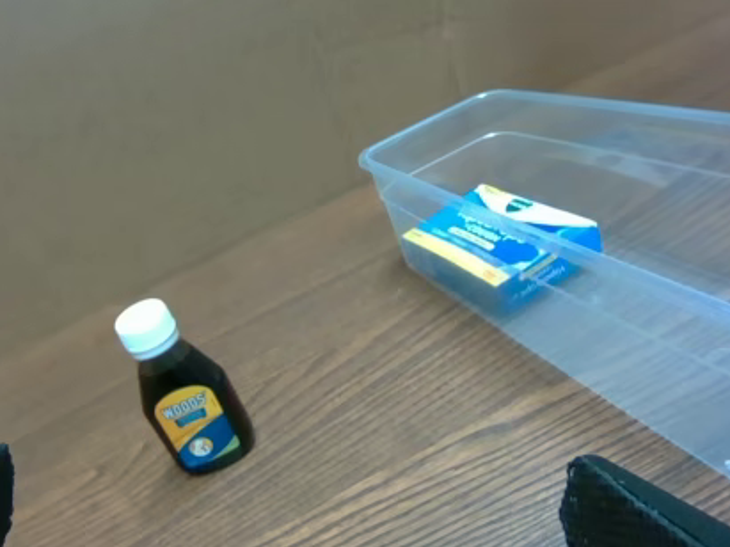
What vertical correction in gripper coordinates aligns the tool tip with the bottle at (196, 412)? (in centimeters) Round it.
down: 14 cm
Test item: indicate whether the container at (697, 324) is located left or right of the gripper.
right
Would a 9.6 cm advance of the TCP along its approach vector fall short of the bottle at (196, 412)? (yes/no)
yes
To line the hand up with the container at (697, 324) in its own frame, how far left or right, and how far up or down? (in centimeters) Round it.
right: 15 cm / down: 4 cm
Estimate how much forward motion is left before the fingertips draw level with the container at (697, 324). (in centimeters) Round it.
11 cm
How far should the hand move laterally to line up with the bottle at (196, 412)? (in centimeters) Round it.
left: 5 cm
